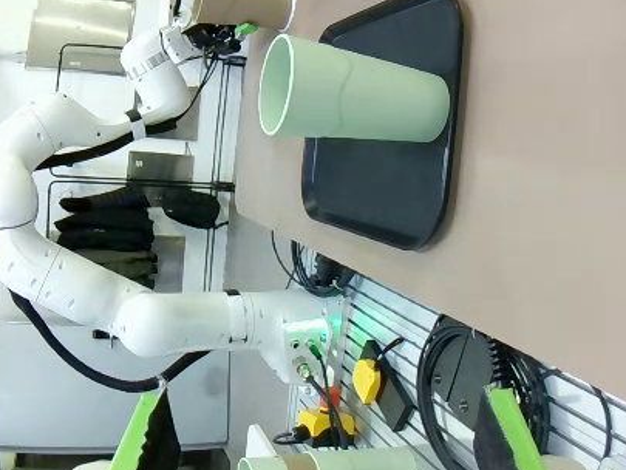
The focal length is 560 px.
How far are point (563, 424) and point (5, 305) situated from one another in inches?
170.81

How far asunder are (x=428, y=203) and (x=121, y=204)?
12.158 ft

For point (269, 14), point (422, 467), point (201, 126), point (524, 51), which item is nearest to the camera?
point (524, 51)

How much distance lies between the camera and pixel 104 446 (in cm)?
431.8

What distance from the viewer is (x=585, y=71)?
1.143 ft

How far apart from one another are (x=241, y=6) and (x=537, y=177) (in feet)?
2.115

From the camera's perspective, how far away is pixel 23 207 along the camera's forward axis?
905mm

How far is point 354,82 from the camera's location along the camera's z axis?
0.449 metres

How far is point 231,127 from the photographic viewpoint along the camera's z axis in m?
4.462

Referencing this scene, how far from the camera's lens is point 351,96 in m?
0.450

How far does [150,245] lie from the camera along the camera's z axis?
4071mm

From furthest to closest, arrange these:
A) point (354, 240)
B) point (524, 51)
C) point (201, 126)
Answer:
point (201, 126), point (354, 240), point (524, 51)

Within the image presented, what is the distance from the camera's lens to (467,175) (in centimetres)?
47.3

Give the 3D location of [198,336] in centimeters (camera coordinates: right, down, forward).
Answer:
(-20.0, 17.7, 95.7)

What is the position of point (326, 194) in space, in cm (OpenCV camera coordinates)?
(1.8, -5.4, 74.1)

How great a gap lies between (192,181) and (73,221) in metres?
1.023

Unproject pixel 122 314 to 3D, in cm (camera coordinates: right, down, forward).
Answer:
(-32.8, 13.6, 92.3)

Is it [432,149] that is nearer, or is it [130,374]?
[432,149]

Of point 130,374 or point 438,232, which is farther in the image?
point 130,374

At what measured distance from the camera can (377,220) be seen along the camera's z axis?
24.25 inches

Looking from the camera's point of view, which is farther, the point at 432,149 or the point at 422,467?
the point at 422,467

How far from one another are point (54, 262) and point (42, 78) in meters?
3.593

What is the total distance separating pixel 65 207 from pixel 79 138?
3.110 m
